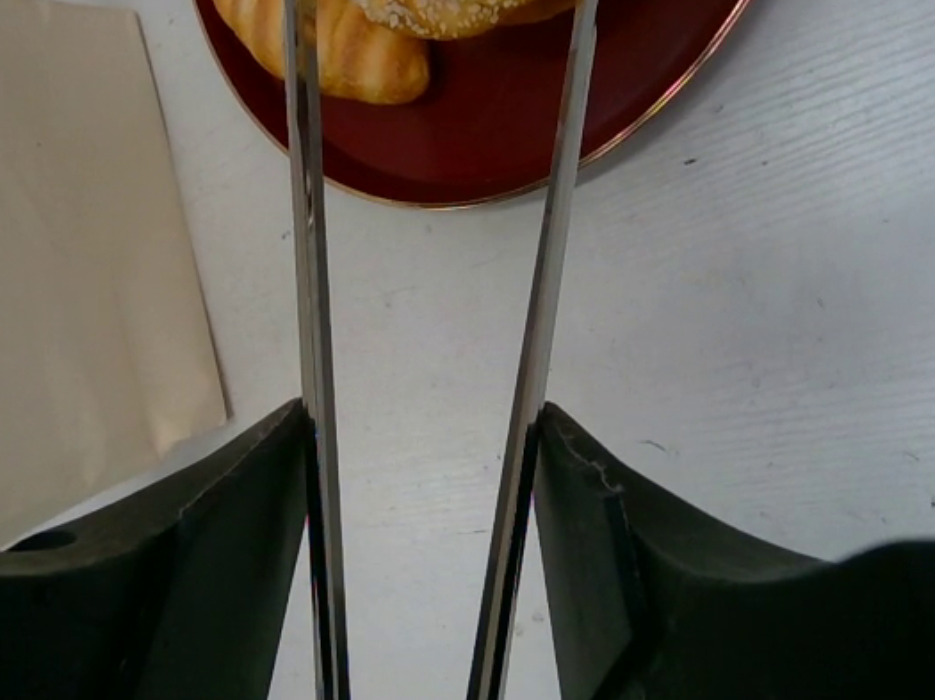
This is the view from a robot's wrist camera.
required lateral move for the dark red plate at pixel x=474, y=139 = right
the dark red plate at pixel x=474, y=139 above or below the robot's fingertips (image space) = above
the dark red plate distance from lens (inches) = 13
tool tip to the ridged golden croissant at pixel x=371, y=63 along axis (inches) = 8
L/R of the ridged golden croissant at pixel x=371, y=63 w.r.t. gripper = left
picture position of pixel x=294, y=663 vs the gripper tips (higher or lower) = lower
